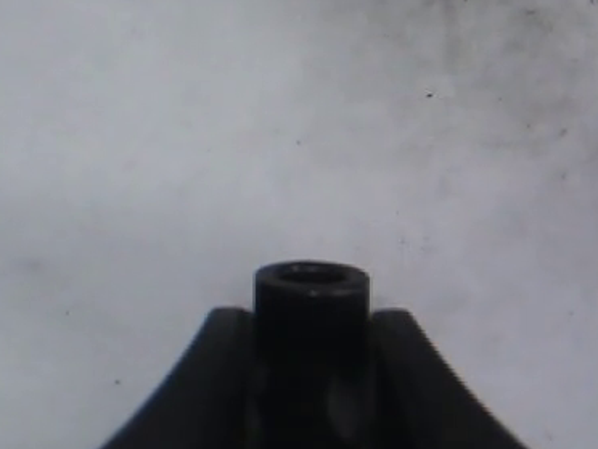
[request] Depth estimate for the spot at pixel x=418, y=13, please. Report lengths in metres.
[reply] 0.278
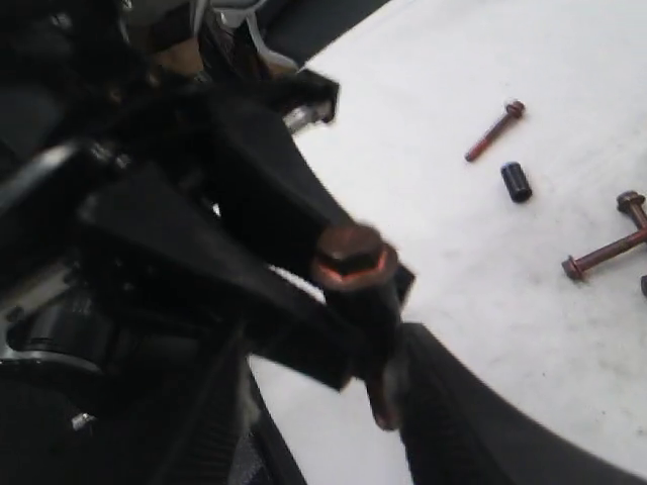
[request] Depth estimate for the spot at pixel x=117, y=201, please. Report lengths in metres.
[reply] 0.118
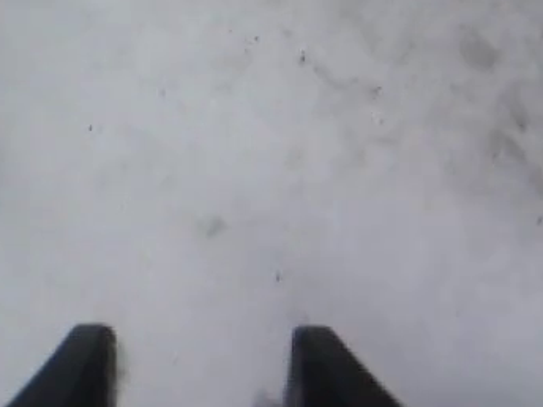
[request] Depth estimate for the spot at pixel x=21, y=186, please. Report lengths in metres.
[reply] 0.312
